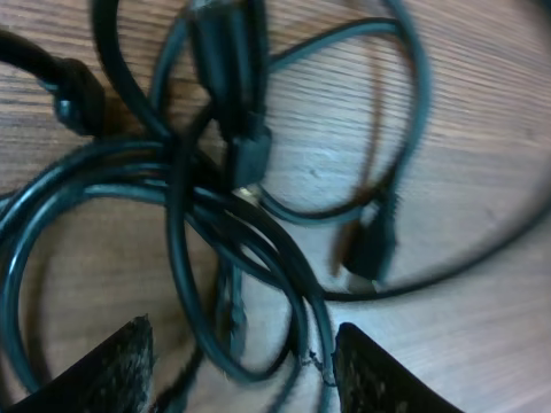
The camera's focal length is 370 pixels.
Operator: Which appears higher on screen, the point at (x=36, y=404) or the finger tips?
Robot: the finger tips
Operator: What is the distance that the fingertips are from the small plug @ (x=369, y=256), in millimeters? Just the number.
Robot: 104
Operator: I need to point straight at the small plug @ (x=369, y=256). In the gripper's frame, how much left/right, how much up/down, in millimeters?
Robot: right 59 / down 28
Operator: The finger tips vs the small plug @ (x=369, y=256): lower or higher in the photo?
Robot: lower
